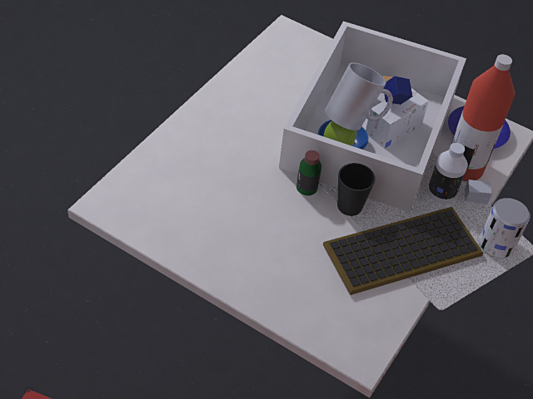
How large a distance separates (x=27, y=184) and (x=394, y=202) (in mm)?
1577

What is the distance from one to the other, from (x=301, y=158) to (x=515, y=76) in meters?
1.99

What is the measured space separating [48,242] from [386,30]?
172.8cm

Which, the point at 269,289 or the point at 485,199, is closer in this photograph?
the point at 269,289

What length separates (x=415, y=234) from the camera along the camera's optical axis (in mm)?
1760

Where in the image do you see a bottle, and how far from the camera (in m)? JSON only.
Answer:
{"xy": [309, 174], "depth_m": 1.777}

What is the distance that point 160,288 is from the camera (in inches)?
106.89

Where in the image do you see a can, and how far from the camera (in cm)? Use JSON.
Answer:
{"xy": [504, 228], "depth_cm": 168.4}

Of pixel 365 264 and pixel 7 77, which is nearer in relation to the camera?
pixel 365 264

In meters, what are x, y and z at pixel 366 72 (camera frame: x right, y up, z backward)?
(0.213, 0.272, -1.838)

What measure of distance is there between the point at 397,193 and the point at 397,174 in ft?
0.17

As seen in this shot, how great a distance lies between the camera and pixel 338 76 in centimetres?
208.1

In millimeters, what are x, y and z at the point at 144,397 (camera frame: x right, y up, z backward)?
(-351, -571, -2465)

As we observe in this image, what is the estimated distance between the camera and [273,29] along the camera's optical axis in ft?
7.17

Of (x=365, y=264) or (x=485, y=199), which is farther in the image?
(x=485, y=199)

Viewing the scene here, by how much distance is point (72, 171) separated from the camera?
9.856 feet

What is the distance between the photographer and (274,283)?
1.67 m

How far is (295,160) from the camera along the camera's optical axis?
1.84 m

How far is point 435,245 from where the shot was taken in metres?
1.75
